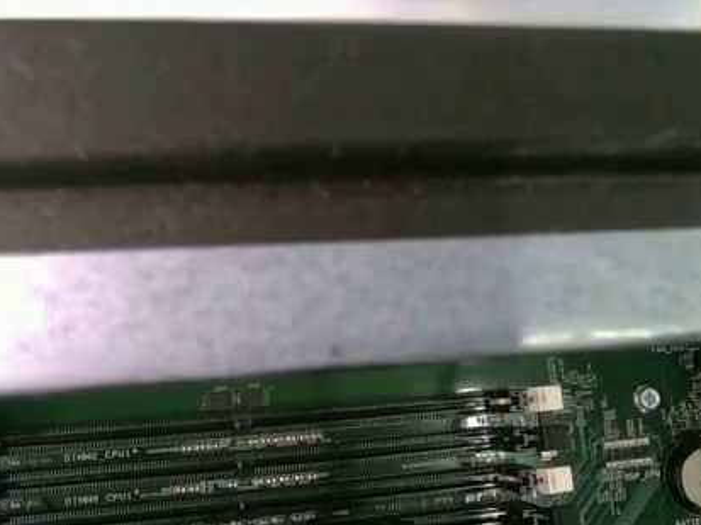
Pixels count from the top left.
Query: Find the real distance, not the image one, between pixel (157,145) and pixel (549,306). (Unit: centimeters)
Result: 2.2 cm
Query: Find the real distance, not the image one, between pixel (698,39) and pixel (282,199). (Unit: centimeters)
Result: 2.6 cm
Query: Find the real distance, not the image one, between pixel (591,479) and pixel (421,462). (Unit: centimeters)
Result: 5.1 cm
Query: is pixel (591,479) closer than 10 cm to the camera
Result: no
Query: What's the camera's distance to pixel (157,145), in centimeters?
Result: 3.3 cm
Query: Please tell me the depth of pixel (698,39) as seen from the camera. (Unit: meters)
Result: 0.040 m
